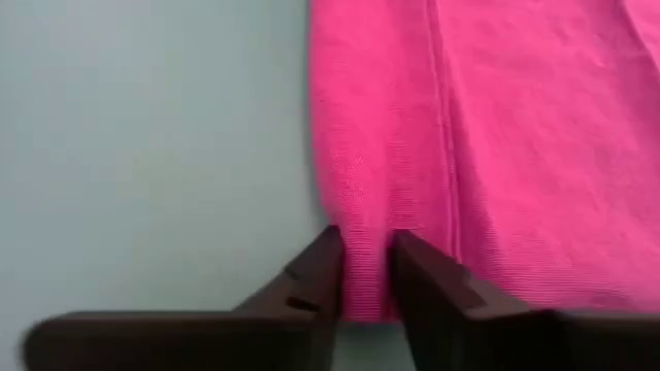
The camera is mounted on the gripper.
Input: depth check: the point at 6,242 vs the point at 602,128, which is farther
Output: point at 602,128
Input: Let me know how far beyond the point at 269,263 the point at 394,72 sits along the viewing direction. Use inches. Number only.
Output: 1
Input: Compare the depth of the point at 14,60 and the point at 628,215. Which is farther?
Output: point at 628,215
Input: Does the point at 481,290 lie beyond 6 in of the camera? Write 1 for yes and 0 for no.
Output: 0
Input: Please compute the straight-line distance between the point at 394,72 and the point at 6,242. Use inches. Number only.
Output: 5
